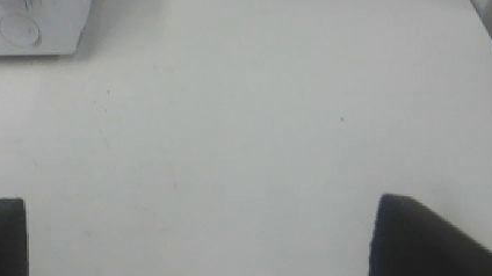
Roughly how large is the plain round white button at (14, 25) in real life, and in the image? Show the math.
Actual span ≈ 3.6 cm
Endpoints: (4, 15), (33, 44)
Span in the image = √((33 - 4)² + (44 - 15)²) = 41 px
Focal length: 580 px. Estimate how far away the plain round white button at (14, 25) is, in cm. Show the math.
Distance from the camera = focal length · actual span / span in the image = 580 · 3.6 / 41 = 50.9 cm
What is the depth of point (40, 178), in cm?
46.5
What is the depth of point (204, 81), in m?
0.537
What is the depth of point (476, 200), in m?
0.439
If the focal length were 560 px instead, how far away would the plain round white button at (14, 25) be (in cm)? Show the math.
Distance from the camera = focal length · actual span / span in the image = 560 · 3.6 / 41 = 49.2 cm
